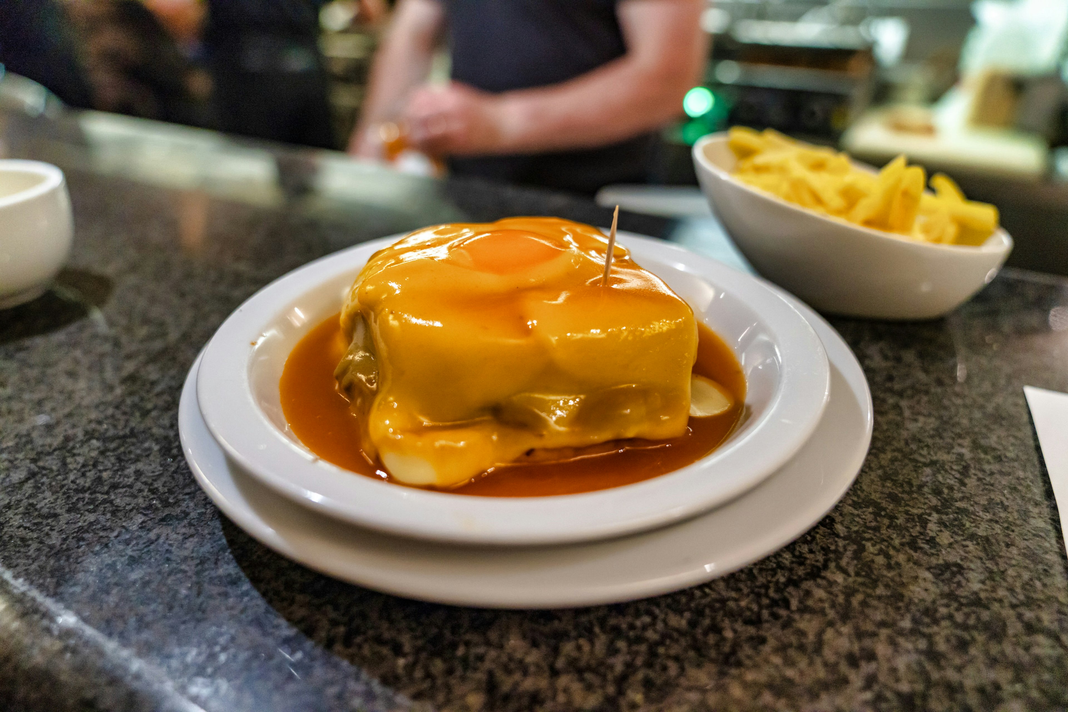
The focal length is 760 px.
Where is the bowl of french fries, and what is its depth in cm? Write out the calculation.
Location: (849, 225)
Endpoints: (697, 174), (994, 274)
Apparent size = √((994 − 697)² + (274 − 174)²) = 313 px
Physical size ≈ 18.6 cm
Depth = focal length × physical size ÷ apparent size = 760 × 18.6 ÷ 313 = 45.2 cm
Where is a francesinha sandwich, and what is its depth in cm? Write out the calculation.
Location: (511, 349)
Endpoints: (338, 365), (696, 336)
Apparent size = √((696 − 338)² + (365 − 336)²) = 359 px
Physical size ≈ 14.2 cm
Depth = focal length × physical size ÷ apparent size = 760 × 14.2 ÷ 359 = 30.1 cm
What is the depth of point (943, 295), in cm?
45.4
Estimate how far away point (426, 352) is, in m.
0.285
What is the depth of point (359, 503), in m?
0.237
